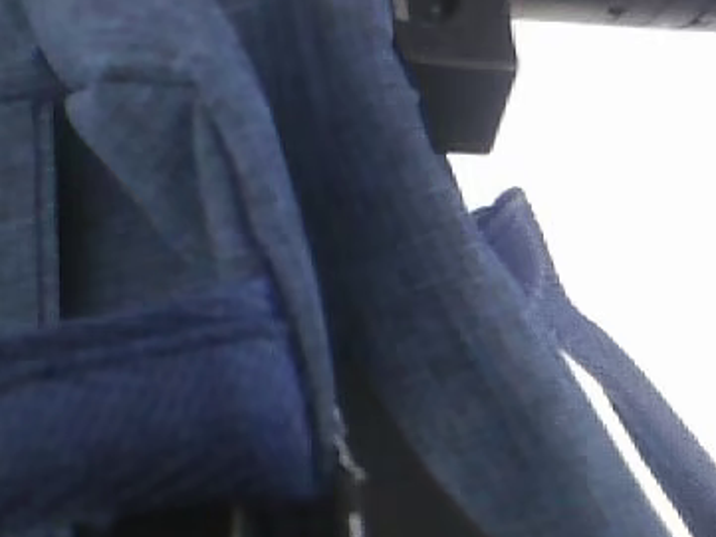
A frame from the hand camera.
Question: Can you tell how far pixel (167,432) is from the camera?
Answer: 88mm

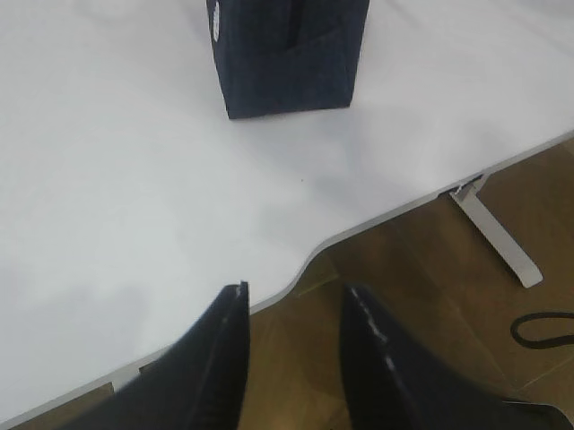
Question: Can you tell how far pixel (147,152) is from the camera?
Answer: 424mm

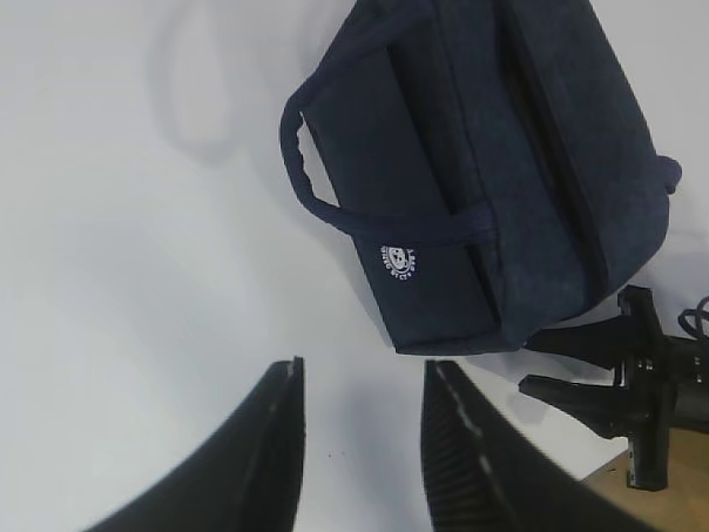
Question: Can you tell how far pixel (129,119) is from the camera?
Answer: 408mm

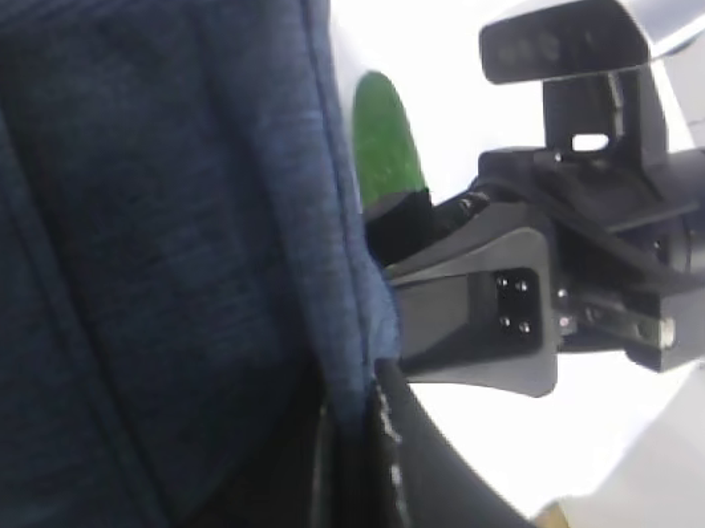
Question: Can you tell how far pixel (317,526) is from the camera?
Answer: 71mm

